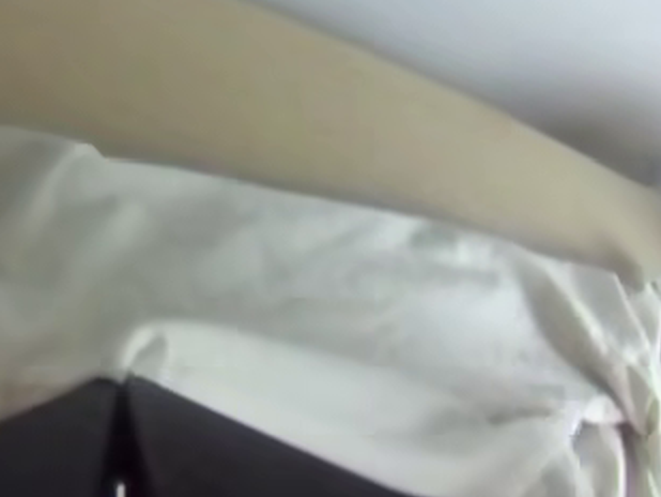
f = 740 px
Question: Find the depth of point (240, 151).
[A] 28.8 cm
[B] 41.0 cm
[C] 20.2 cm
Answer: [B] 41.0 cm

Question: For my depth test, please say which of point (125, 91) and point (82, 226) is the farther object.
[A] point (82, 226)
[B] point (125, 91)
Answer: [B] point (125, 91)

Question: How far is point (112, 230) away from point (125, 91)?
[A] 11.2 cm
[B] 16.3 cm
Answer: [A] 11.2 cm

